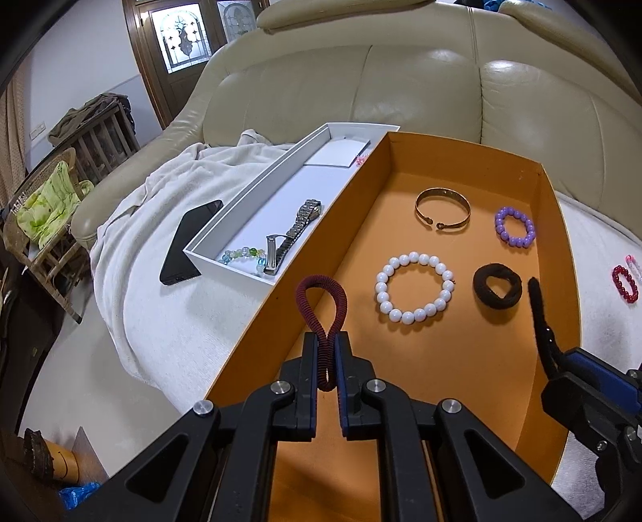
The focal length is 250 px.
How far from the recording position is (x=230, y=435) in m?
0.064

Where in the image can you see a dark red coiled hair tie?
(321, 305)

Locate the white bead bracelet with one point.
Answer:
(414, 288)

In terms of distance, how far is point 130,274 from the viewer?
0.298m

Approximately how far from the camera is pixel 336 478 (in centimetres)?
12.1

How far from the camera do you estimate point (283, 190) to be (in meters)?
0.321

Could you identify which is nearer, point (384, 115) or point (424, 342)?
point (424, 342)

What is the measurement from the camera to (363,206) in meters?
0.239

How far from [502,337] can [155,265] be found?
40.2 centimetres

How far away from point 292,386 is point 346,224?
16.4 cm

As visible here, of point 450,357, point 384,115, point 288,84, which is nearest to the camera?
point 450,357

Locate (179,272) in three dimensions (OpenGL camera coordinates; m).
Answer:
(-0.165, 0.004, -0.256)

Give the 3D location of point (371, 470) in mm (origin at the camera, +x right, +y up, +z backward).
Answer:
(33, -125, -120)

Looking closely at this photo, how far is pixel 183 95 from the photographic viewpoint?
185.9 cm

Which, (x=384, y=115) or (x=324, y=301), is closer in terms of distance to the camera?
(x=324, y=301)

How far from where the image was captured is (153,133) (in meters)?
1.771

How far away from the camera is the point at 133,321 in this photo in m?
0.262

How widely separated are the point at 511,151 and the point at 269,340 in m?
0.457

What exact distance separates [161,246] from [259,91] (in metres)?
0.444
